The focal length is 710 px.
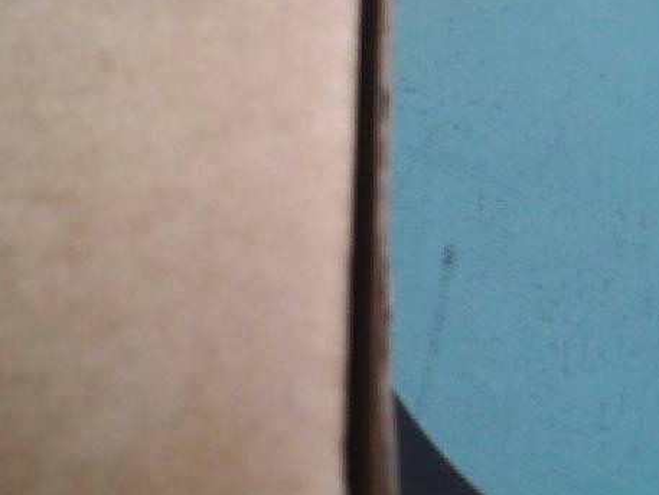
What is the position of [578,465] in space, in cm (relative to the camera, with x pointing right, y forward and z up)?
(9.4, 27.9, -8.2)

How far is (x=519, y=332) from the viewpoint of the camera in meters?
0.29

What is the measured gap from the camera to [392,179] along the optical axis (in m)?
0.30

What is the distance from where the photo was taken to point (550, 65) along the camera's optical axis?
0.33 meters

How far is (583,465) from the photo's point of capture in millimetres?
279

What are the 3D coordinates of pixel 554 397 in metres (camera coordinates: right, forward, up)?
(0.088, 0.285, -0.058)

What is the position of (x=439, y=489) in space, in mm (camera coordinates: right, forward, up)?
(12, 82, -27)

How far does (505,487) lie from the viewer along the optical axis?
27.2 centimetres

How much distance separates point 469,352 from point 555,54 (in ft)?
0.49

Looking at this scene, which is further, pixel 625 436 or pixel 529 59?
pixel 529 59

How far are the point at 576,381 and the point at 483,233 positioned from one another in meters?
0.07

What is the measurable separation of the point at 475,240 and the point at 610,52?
0.401 ft

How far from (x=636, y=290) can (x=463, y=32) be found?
0.14 m

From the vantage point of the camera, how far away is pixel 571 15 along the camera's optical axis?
343 mm

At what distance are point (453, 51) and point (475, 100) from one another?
0.03 metres

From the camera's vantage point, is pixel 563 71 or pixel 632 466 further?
pixel 563 71

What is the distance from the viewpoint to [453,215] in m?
0.30

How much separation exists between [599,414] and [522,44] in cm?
16.7

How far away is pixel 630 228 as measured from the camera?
0.31 metres

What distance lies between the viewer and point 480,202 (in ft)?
1.00
